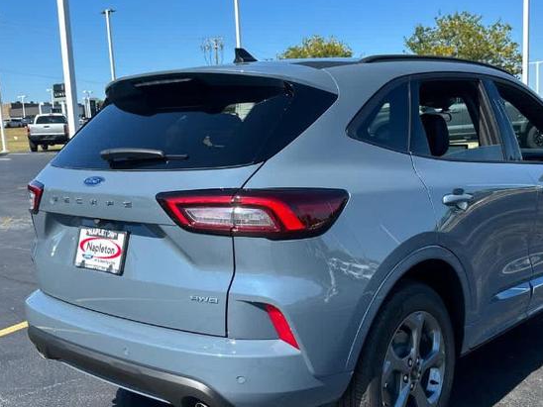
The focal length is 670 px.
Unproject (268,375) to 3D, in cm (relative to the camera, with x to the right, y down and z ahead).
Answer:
(-1, 63, 242)

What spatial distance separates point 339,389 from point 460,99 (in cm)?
197

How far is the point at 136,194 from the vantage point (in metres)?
2.66

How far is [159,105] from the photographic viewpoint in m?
3.11

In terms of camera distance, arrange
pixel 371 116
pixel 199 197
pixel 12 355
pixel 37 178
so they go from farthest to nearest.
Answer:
pixel 12 355 > pixel 37 178 > pixel 371 116 > pixel 199 197

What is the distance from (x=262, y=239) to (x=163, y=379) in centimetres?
68

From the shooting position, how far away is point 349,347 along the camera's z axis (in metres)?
2.57

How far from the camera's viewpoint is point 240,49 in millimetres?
3859

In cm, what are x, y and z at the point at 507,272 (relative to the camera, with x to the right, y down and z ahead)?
(128, 38, 356)

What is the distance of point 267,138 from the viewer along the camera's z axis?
2.60m

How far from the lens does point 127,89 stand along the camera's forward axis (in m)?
3.24

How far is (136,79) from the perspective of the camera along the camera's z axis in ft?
10.4

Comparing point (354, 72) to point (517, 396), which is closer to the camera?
point (354, 72)

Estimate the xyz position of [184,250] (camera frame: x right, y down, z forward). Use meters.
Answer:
(-0.33, 0.18, 2.54)

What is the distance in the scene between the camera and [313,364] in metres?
2.48

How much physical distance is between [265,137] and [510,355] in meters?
2.67

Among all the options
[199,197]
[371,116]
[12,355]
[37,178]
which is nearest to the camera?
[199,197]

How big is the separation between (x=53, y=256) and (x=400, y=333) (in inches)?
64.5

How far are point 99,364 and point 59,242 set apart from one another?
2.07 feet

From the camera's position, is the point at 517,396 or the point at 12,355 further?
the point at 12,355

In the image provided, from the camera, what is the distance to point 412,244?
9.14ft

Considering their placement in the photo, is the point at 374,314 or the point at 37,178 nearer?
the point at 374,314

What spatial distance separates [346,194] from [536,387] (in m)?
2.05
